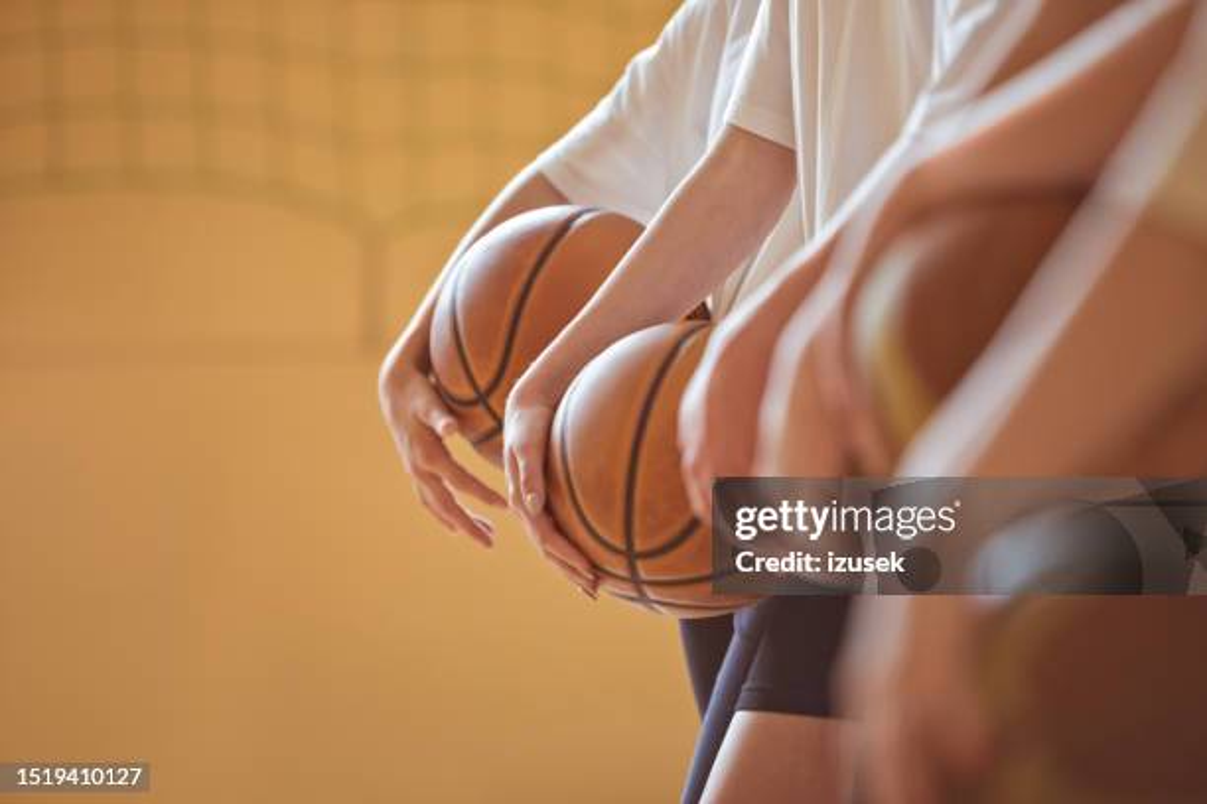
The basketball at (x=634, y=475) — how long is it? Reply in plain English.
Based on the photo, the length of the basketball at (x=634, y=475) is estimated at 0.22m.
How far does the camera sit from the basketball at (x=634, y=475)? Reply in plain English.
The distance from the camera to the basketball at (x=634, y=475) comes out to 1.69m.
